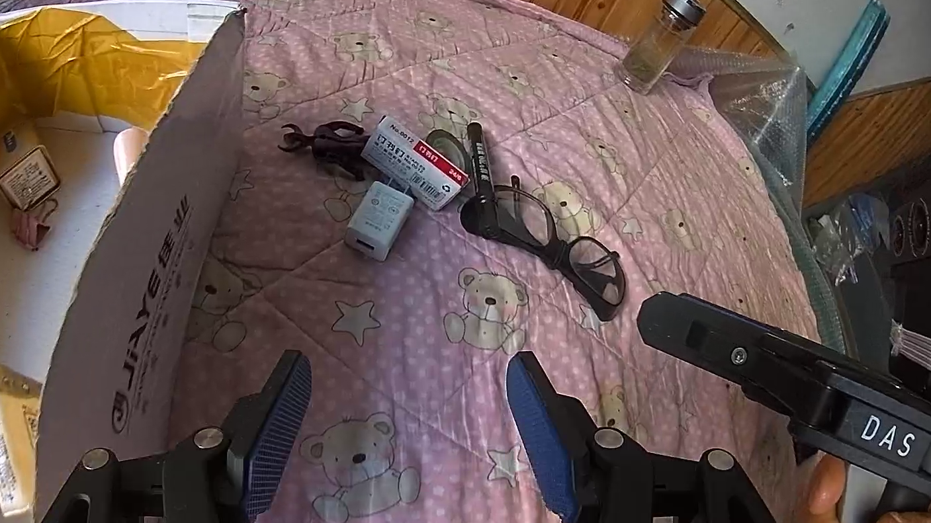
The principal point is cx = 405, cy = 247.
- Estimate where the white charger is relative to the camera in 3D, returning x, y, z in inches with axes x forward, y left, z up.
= (9.9, 0.8, 0.7)
